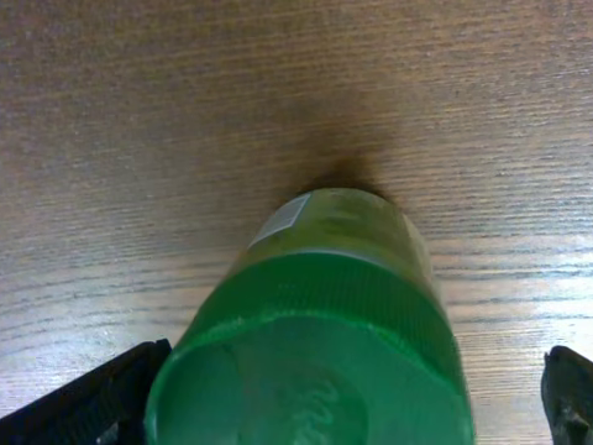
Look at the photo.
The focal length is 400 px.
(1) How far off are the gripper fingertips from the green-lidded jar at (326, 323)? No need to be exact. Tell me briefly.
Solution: Something like 3 cm.
